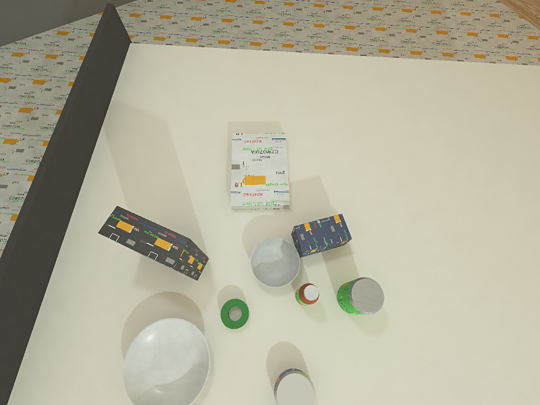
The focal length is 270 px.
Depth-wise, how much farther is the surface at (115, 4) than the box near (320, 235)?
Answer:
1.390 metres
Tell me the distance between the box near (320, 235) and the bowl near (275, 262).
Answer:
0.138 metres
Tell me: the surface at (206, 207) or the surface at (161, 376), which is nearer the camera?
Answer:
the surface at (161, 376)
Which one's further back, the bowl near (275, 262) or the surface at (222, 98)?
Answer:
the surface at (222, 98)
